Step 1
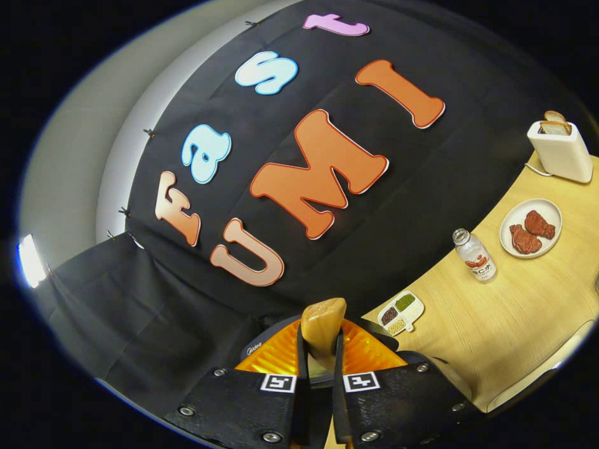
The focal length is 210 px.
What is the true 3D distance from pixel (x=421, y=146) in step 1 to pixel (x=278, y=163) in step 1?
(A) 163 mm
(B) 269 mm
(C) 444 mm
(C)
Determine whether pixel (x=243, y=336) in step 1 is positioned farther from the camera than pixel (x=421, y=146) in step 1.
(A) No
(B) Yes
(B)
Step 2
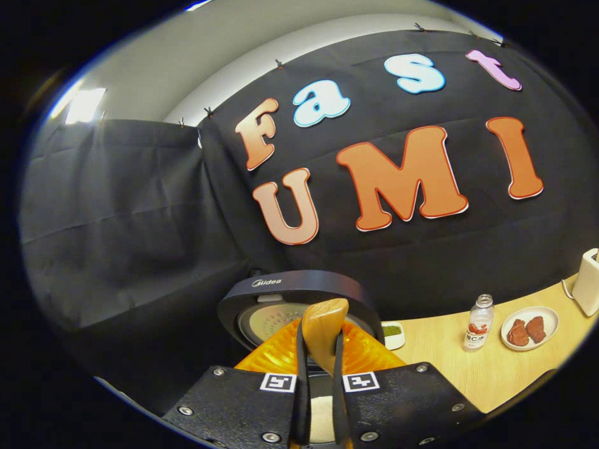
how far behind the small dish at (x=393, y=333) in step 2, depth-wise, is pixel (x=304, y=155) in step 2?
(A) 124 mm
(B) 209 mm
(B)
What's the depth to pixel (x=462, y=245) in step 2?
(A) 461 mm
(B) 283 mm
(A)
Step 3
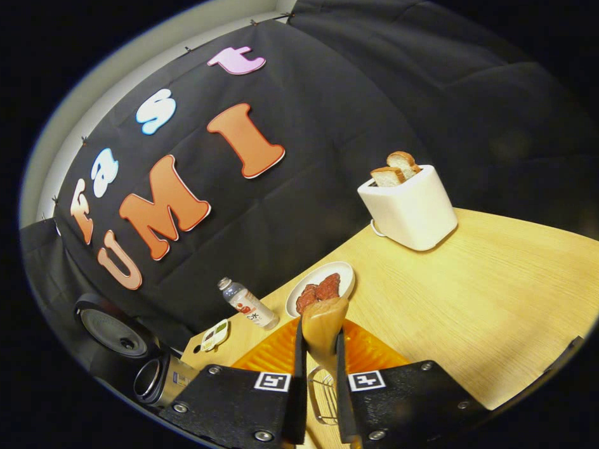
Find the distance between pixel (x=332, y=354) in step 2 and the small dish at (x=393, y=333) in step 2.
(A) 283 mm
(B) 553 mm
(B)
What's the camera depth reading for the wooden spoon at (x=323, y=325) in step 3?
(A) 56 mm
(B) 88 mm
(B)
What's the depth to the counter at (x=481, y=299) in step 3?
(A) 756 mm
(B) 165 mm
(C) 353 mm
(B)
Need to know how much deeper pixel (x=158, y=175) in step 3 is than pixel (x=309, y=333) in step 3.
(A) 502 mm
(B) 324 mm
(A)
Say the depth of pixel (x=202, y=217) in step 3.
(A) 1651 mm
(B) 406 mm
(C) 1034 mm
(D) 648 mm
(D)
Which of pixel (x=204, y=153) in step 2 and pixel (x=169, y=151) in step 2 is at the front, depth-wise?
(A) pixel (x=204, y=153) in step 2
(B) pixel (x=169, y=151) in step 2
(B)
